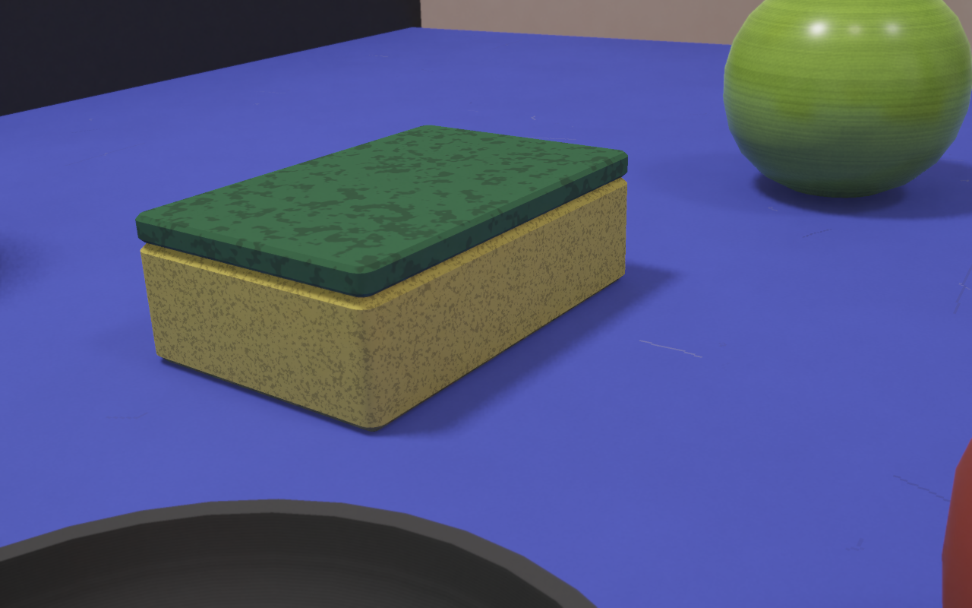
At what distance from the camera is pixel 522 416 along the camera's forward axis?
8.05 inches

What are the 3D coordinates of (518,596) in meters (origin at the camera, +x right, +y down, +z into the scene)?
(0.004, 0.032, 0.114)

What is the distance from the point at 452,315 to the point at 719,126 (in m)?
0.260

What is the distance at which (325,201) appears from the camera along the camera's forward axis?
8.87 inches

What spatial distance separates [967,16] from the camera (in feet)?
9.383

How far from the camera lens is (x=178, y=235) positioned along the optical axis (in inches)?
8.36

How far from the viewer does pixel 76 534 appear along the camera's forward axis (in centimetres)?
12.3

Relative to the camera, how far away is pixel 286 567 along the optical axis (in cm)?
12.7

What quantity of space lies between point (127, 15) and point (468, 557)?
500 mm

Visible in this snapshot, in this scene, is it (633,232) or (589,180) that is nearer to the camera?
(589,180)

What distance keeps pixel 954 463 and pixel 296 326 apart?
0.400ft

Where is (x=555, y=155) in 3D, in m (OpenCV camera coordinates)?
(0.017, -0.037, 0.258)

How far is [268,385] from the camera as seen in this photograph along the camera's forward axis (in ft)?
0.692

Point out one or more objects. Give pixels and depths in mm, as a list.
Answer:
- sponge (383, 266): 189 mm

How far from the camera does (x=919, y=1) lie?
30.1cm

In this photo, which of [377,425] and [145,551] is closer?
[145,551]

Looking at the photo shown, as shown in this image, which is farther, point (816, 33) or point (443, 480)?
point (816, 33)

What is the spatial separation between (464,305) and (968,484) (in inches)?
5.04
